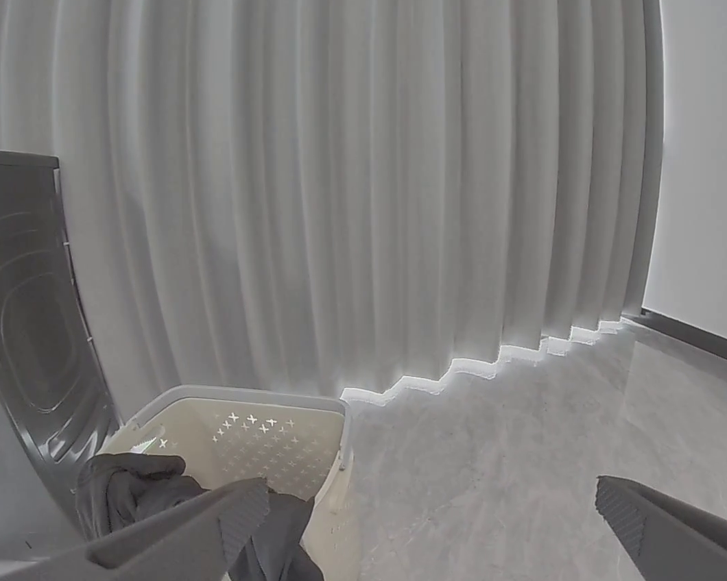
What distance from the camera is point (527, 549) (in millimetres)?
569

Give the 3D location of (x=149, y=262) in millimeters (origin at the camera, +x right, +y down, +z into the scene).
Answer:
(-560, -74, 880)

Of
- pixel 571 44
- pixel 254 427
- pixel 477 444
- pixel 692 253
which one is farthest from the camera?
pixel 692 253

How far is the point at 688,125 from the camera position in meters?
1.12

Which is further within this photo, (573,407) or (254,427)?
(573,407)

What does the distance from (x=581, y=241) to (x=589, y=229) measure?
0.08 metres

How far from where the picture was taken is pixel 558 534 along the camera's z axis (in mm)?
581

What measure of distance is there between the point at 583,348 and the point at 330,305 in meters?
1.13

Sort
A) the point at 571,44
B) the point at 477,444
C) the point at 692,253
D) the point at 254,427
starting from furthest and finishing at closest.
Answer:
the point at 692,253 > the point at 571,44 > the point at 477,444 > the point at 254,427

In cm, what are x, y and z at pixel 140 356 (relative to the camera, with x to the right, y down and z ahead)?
(-65.6, 18.4, 96.9)

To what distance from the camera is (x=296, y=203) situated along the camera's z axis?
958 millimetres

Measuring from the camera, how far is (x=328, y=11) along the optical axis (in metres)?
0.83

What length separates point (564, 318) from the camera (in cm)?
136.0

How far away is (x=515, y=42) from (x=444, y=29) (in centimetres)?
28.1

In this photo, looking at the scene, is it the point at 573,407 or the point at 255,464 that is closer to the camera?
the point at 255,464

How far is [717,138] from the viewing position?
1003 mm

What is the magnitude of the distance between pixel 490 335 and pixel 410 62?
0.96 metres

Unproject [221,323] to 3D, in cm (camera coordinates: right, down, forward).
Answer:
(-41.9, 9.4, 103.3)

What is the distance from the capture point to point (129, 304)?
0.93m

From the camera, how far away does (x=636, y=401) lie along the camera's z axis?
957mm

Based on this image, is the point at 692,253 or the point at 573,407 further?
the point at 692,253

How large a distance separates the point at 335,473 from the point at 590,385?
1.09m

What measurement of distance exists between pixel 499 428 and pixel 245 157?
1.03m
